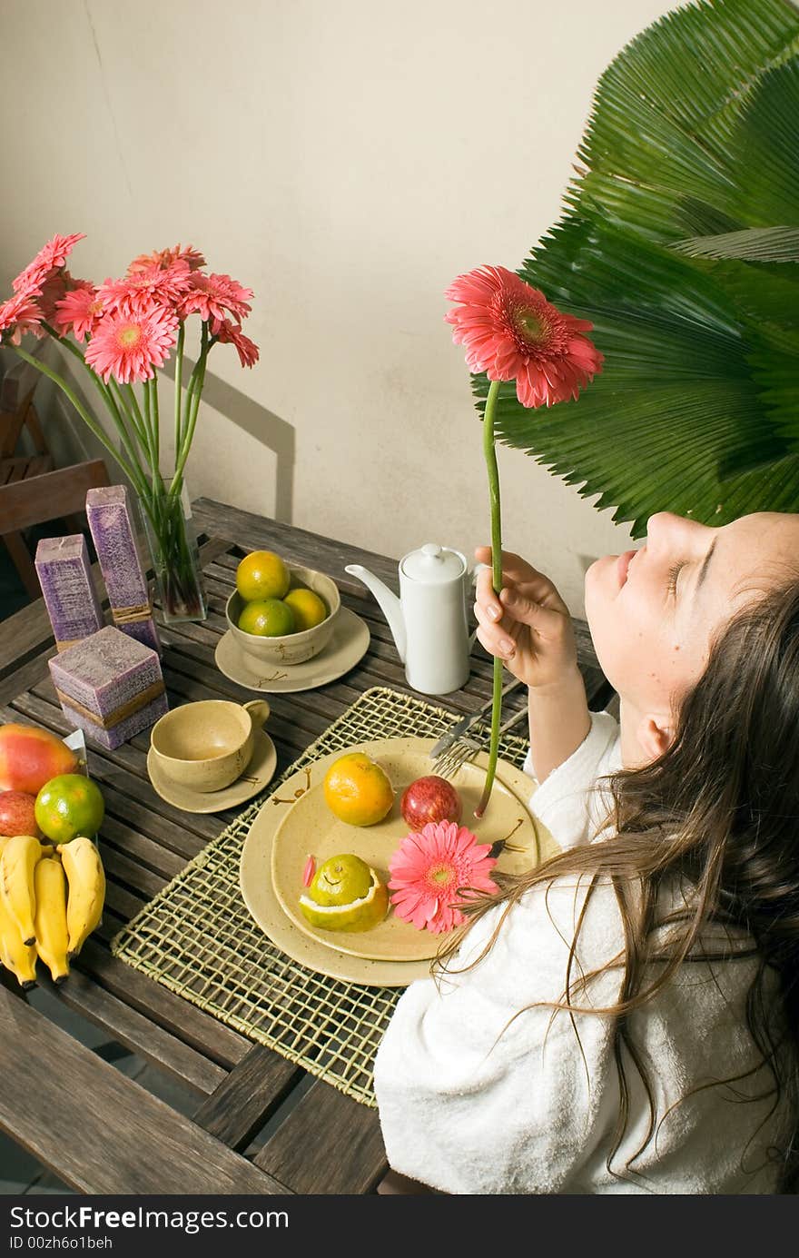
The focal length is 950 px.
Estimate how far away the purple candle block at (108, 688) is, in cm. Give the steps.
Opposite edges: (85, 638), (138, 735)
True size: about 14.5 cm
Size in pixels = sqrt((138 - 85)^2 + (735 - 638)^2) = 111 px
Distance = focal length * true size / size in pixels = 950 * 14.5 / 111 = 124.1 cm
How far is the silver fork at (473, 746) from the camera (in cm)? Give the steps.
Opposite edges: (433, 765), (527, 715)
True size: about 13.5 cm
Size in pixels = sqrt((527 - 433)^2 + (765 - 715)^2) = 106 px
Distance = focal length * true size / size in pixels = 950 * 13.5 / 106 = 121.0 cm
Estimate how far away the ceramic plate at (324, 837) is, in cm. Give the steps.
Opposite edges: (242, 853), (555, 853)
True size: about 36.2 cm
Size in pixels = 555 - 242 = 313 px
Distance = focal length * true size / size in pixels = 950 * 36.2 / 313 = 109.9 cm
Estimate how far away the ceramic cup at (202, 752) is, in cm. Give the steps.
Opposite edges: (151, 733), (261, 733)
True size: about 14.2 cm
Size in pixels = 261 - 151 = 110 px
Distance = focal length * true size / size in pixels = 950 * 14.2 / 110 = 122.6 cm
